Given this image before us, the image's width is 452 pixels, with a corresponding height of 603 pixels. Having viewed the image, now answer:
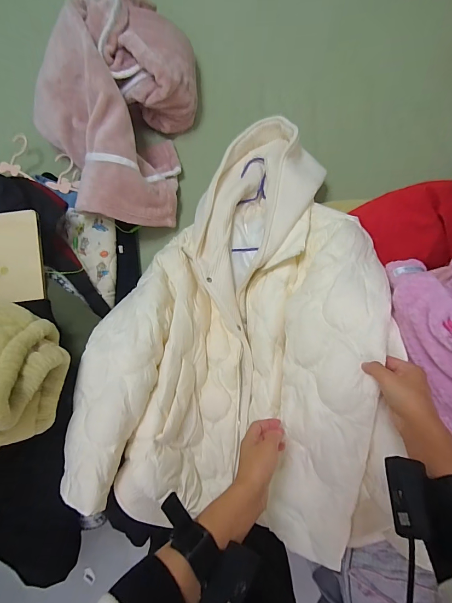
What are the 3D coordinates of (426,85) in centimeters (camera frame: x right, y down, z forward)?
(41.4, -45.1, 71.1)

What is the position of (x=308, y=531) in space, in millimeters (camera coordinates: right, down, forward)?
(124, 352, 486)

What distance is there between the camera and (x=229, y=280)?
2.087ft

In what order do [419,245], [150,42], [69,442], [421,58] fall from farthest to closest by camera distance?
[421,58]
[150,42]
[419,245]
[69,442]

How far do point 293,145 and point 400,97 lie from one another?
0.300 m

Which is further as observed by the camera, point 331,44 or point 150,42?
point 331,44

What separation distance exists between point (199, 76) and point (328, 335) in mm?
701

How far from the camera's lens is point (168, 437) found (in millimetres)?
532

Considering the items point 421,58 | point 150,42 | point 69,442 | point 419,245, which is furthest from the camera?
point 421,58

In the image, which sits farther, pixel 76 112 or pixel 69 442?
pixel 76 112

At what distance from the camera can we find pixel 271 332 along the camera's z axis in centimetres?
58.6

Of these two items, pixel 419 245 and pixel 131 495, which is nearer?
pixel 131 495

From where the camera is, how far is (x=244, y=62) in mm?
789

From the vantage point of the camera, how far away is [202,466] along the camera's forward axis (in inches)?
23.26

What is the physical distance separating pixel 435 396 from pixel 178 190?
0.624m

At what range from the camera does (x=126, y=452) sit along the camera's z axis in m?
0.538

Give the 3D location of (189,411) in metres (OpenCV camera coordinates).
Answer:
(-0.070, 0.206, 0.583)

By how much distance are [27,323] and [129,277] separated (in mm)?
263

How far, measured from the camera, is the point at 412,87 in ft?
2.358

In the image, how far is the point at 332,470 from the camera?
0.470m

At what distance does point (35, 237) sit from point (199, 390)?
418 millimetres

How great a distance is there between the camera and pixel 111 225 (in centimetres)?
66.1

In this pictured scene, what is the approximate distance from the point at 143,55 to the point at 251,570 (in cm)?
83.2
